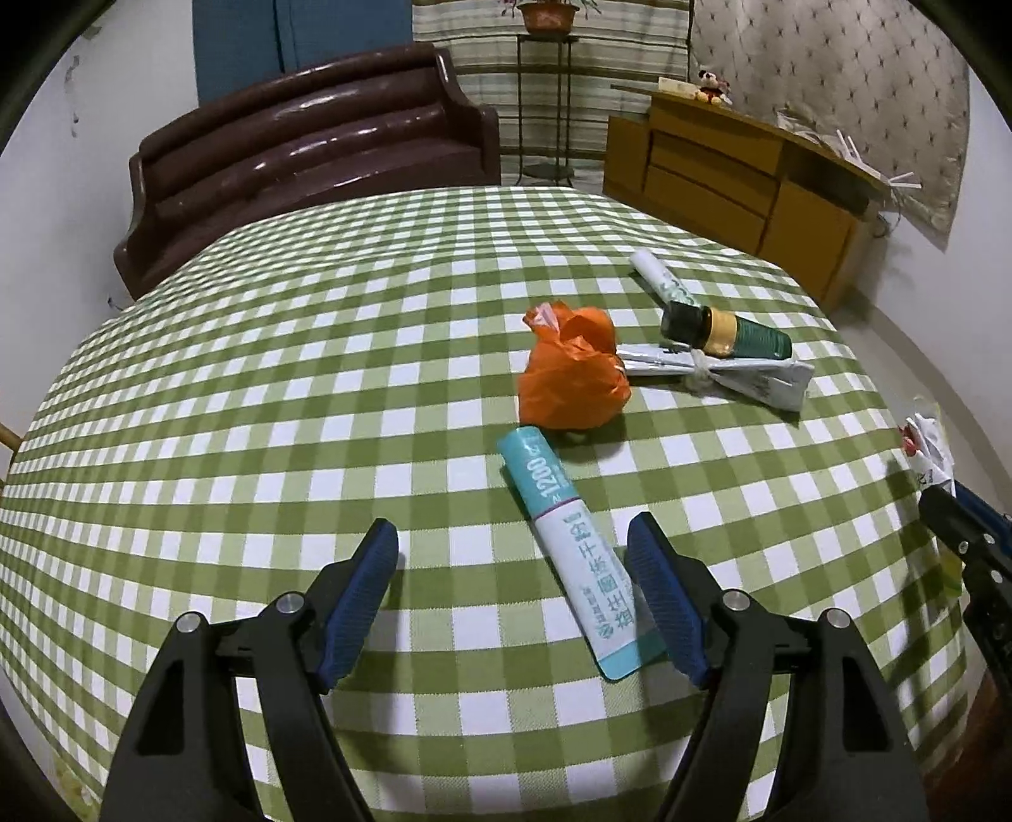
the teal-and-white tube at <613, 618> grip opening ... 1.6 cm
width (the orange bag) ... 3.2 cm
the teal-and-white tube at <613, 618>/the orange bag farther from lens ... The orange bag
